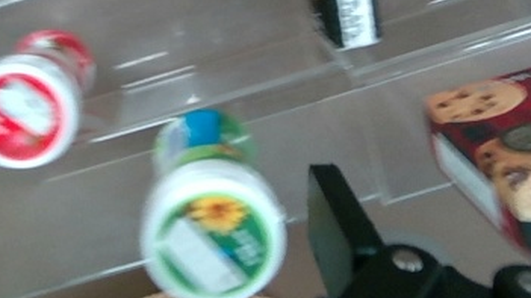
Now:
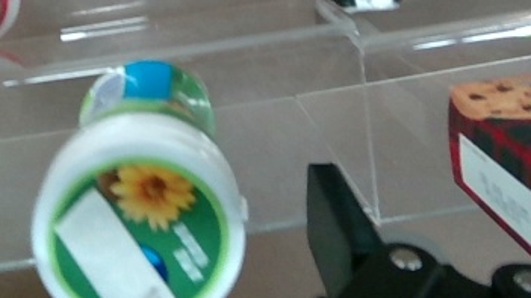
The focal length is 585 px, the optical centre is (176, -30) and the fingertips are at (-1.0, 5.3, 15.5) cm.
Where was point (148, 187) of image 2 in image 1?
[215, 210]
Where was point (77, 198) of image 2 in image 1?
[171, 223]
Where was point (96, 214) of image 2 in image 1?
[184, 230]
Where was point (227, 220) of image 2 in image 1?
[268, 224]
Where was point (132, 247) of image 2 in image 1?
[210, 249]
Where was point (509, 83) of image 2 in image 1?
[467, 91]
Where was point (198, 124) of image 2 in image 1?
[242, 159]
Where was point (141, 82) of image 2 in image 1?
[198, 131]
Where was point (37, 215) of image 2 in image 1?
[145, 236]
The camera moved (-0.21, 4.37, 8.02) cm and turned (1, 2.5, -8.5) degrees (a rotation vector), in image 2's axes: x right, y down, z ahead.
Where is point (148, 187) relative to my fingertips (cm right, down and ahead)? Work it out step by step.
Match in image 1: (215, 210)
Lens distortion: small
With the camera's turn undone = (215, 210) rotated by (-1, -2.5, 8.5) degrees = (153, 223)
Parallax in y = 223 − 187 = 36 px
Pixels from centre = 223 − (-30) = 253 px
Depth = (focal length × move down − pixels from centre × move ahead) ÷ parallax = (585 × 4.37 − 253 × 8.02) ÷ 36 = (2556.45 − 2029.06) ÷ 36 = 527.39 ÷ 36 = 14.6 cm
Right of the camera = (x − centre x) × depth ÷ focal length = (148 − 176) × 14.6 ÷ 585 = -0.7 cm
Down from the camera = (y − centre y) × depth ÷ focal length = (187 − (-30)) × 14.6 ÷ 585 = 5.4 cm
Offset = (right, down, depth) − fingertips = (-0.7, 5.4, 14.6) − (-1.0, 5.3, 15.5) = (0.3, 0.1, -0.9) cm
Is that point where the fingertips would close? yes
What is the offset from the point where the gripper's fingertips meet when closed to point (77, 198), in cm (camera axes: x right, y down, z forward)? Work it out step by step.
Match in image 1: (171, 223)
Lens distortion: small
With the camera's turn undone = (171, 223) rotated by (-1, -2.5, 8.5) degrees = (107, 230)
Parallax in y = 230 − 198 = 32 px
Pixels from centre = 230 − (-30) = 260 px
Depth = (focal length × move down − pixels from centre × move ahead) ÷ parallax = (585 × 4.37 − 260 × 8.02) ÷ 32 = (2556.45 − 2085.2) ÷ 32 = 471.25 ÷ 32 = 14.7 cm
Right of the camera = (x − centre x) × depth ÷ focal length = (77 − 176) × 14.7 ÷ 585 = -2.5 cm
Down from the camera = (y − centre y) × depth ÷ focal length = (198 − (-30)) × 14.7 ÷ 585 = 5.7 cm
Offset = (right, down, depth) − fingertips = (-2.5, 5.7, 14.7) − (-1.0, 5.3, 15.5) = (-1.5, 0.4, -0.8) cm
Is that point where the fingertips would close? yes
